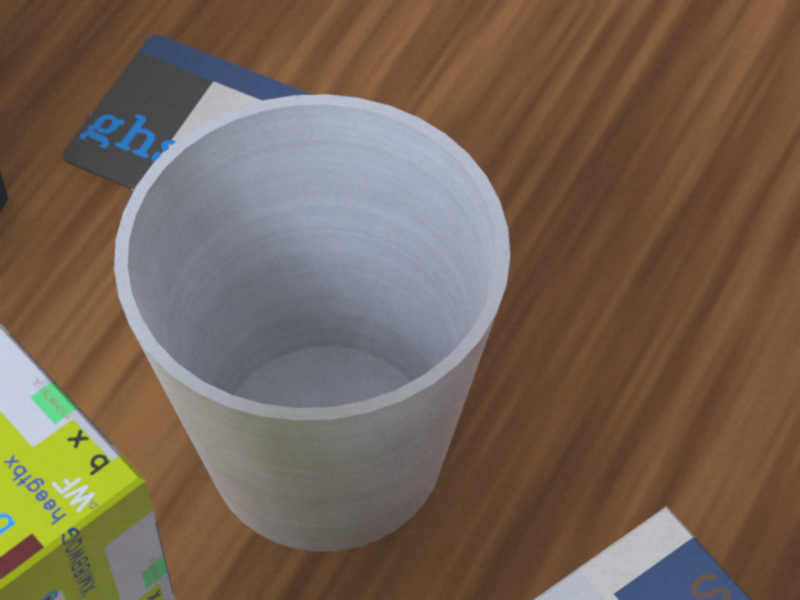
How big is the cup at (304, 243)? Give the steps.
Real span ~ 10.9 cm
Opposite edges: (233, 110), (434, 486)
Span in the image = sqrt((434 - 233)**2 + (486 - 110)**2) = 426 px
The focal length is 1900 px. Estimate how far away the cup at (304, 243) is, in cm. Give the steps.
Distance = focal length * real span / span in the image = 1900 * 10.9 / 426 = 48.6 cm
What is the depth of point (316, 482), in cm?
43.8
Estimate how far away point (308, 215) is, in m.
0.477
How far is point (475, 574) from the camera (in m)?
0.483
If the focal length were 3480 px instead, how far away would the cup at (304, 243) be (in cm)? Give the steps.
Distance = focal length * real span / span in the image = 3480 * 10.9 / 426 = 89.0 cm
